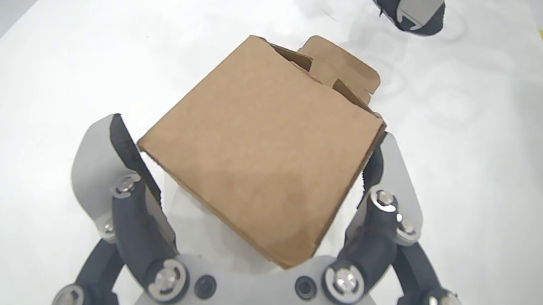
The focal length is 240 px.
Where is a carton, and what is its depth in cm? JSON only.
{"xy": [262, 158], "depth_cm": 9.8}
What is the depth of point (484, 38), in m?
0.28
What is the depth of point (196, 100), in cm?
10.5
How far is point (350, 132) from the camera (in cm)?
10.8
